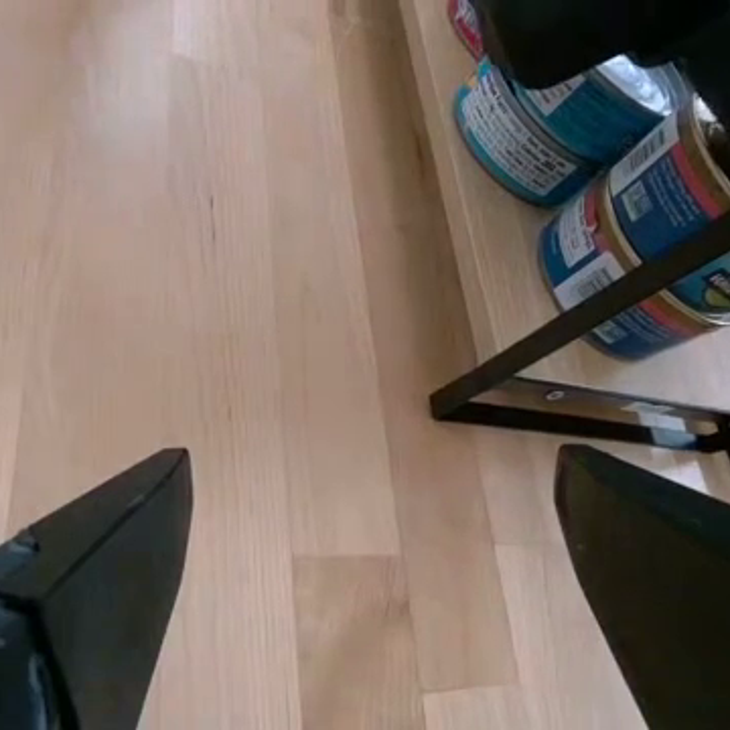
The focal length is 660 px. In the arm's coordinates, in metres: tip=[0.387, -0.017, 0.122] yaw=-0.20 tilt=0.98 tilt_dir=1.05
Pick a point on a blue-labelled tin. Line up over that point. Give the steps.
Blue-labelled tin: pixel (536, 169)
Spot straight below the gripper: (172, 612)
Gap right in the picture ≈ 0.125 m
Gap up in the picture ≈ 0.189 m
Picture right, in the arm's axes = (cos(yaw), sin(yaw)) = (cos(-0.20), sin(-0.20)) = (0.980, -0.199)
Picture up, in the arm's axes = (-sin(yaw), cos(yaw)) = (0.199, 0.980)
Move = gap right × picture right + gap up × picture up = 0.125 × (0.980, -0.199) + 0.189 × (0.199, 0.980) = (0.160, 0.160) m
Target = tip + move = (0.387, -0.017) + (0.160, 0.160) = (0.547, 0.143) m
Length of the move = √(0.160² + 0.160²) = 0.226 m
Lined up already (within 0.02 m)? 0.226 ≥ 0.02, so no
